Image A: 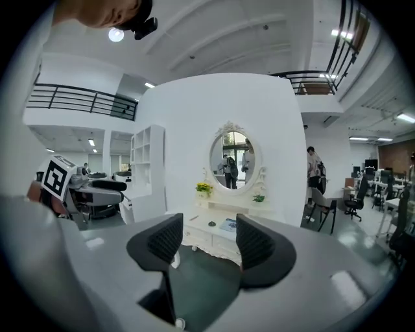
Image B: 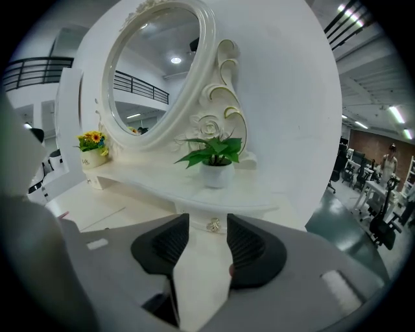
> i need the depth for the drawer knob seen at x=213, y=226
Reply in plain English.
171 mm from the camera.
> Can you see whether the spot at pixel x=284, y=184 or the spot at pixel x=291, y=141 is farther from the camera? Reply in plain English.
The spot at pixel x=284, y=184, it's more distant.
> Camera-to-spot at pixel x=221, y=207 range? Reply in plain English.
It's roughly 130 mm from the lens.
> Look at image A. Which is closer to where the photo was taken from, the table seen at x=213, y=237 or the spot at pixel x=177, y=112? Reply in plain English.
The table seen at x=213, y=237 is nearer.
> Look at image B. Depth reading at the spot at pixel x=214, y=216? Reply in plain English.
About 158 mm.
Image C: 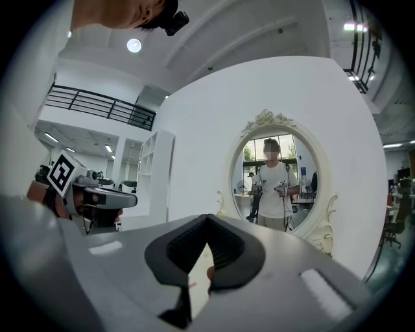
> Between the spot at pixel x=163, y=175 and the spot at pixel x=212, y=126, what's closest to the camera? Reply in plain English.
The spot at pixel x=212, y=126 is closer to the camera.
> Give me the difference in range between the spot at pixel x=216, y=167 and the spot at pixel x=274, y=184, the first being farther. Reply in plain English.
I'd say 240 mm.
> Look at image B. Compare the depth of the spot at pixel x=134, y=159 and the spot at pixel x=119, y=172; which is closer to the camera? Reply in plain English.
The spot at pixel x=119, y=172, I think.
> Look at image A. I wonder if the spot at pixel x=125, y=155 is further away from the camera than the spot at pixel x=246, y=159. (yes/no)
yes
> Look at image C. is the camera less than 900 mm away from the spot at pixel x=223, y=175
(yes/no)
yes
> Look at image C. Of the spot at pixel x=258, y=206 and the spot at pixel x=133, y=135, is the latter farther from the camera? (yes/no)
yes
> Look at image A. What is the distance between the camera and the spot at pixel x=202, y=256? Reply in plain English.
Around 1013 mm.
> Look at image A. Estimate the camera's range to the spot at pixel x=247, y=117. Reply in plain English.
Estimated at 846 mm.
